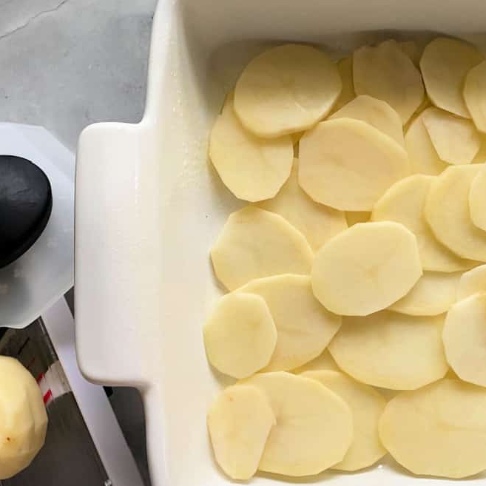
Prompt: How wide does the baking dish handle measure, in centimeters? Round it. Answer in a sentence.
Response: I'd put it at 3 centimetres.

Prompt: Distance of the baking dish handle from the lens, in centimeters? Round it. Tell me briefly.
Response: Estimated at 43 centimetres.

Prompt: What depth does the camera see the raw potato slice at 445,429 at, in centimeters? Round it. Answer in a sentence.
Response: That's 48 centimetres.

